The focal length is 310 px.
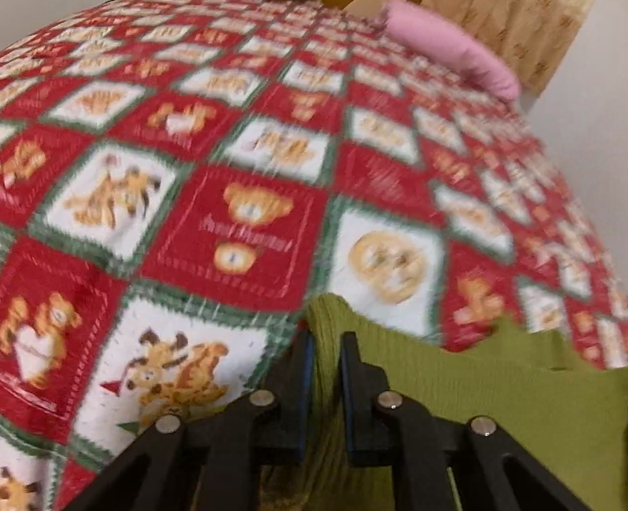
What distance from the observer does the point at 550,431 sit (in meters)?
0.131

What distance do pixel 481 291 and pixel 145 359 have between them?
213 millimetres

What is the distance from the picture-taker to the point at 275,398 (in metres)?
0.075

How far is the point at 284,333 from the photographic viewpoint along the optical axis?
0.440 ft

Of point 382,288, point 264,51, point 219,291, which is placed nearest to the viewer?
point 219,291

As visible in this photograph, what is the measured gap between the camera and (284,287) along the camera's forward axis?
150 mm

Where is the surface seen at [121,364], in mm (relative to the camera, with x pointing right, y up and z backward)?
(-82, -46, -105)

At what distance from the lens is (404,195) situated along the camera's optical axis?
9.14 inches

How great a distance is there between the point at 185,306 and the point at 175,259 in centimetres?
2.7

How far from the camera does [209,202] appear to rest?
0.172 metres

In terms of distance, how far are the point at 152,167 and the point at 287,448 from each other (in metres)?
0.183

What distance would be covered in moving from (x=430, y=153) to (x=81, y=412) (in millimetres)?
362

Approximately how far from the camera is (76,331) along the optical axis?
0.357 ft

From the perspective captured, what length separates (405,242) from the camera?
19.2cm

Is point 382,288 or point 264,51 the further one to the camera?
point 264,51

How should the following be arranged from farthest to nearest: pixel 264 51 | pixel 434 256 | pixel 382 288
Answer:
1. pixel 264 51
2. pixel 434 256
3. pixel 382 288

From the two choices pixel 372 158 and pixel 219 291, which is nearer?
pixel 219 291

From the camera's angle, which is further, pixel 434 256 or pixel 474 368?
pixel 434 256

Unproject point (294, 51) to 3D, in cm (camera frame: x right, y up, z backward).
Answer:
(-3.4, 32.6, -40.8)

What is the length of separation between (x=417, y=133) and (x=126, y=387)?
365 millimetres

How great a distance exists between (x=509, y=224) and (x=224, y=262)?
287 mm

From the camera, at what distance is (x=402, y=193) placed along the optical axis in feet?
0.769

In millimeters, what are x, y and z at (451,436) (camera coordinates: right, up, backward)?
(35, -46, -62)
